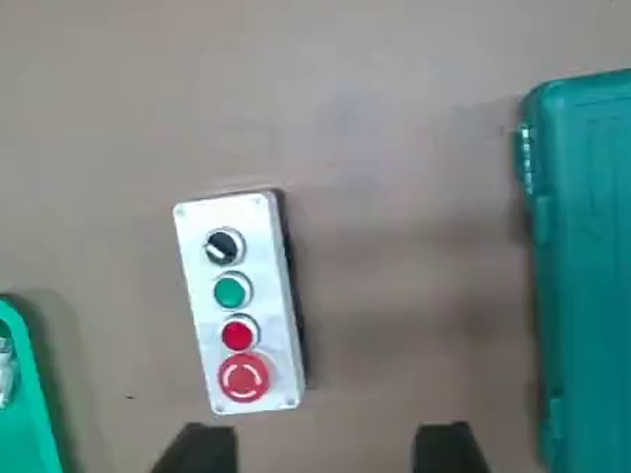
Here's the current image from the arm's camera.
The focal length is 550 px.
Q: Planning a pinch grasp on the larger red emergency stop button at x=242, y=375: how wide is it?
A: I'd estimate 1.5in.
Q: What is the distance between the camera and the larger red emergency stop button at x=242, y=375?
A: I'd say 16.2in.
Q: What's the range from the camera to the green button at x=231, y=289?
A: 15.9in from the camera.
